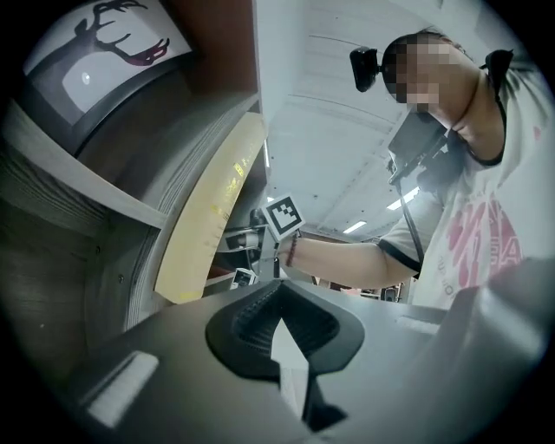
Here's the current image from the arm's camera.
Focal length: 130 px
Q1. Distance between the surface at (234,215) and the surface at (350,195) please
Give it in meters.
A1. 2.98 metres.

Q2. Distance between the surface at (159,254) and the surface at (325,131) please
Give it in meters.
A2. 2.20 metres.

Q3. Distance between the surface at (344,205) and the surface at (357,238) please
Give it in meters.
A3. 2.54 metres.

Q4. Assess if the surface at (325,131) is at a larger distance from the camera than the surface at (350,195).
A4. No.

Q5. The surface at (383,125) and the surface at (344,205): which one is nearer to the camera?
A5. The surface at (383,125).

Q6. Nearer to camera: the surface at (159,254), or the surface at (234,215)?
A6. The surface at (159,254).

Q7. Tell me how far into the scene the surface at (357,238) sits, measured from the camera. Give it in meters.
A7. 4.99 metres.

